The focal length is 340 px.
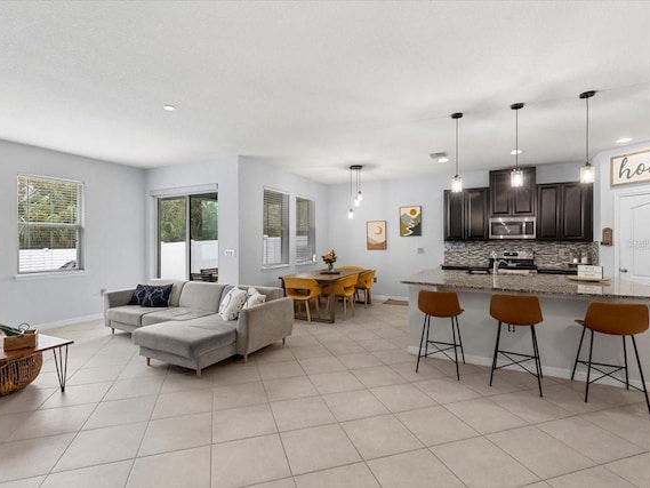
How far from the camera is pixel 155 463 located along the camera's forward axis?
2137 millimetres

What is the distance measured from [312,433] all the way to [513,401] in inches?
70.1

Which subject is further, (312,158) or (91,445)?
(312,158)

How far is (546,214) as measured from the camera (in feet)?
20.0

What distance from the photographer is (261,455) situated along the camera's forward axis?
2.23 m

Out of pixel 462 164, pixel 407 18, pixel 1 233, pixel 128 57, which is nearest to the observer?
pixel 407 18

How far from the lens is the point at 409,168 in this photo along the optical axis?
262 inches

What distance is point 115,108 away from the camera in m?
3.56

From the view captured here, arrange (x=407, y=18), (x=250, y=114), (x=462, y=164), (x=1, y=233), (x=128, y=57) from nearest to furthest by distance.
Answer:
(x=407, y=18) < (x=128, y=57) < (x=250, y=114) < (x=1, y=233) < (x=462, y=164)

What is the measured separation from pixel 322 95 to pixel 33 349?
344 cm

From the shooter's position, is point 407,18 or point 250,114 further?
point 250,114

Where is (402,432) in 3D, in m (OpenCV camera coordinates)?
(0.56, 1.36, 2.50)

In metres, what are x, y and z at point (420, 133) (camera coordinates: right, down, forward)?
(1.24, -1.43, 4.47)

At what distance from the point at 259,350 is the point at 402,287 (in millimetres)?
4308

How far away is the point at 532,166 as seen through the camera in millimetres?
6350

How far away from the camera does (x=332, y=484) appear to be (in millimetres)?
1982

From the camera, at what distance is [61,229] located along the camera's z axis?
5.42 metres

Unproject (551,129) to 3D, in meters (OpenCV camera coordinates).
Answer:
(2.84, -1.44, 4.37)

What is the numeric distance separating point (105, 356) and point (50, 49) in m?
3.23

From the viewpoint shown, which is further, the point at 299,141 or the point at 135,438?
the point at 299,141

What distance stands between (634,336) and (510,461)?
207cm

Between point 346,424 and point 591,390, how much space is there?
2395 mm

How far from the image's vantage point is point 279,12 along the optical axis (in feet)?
6.89
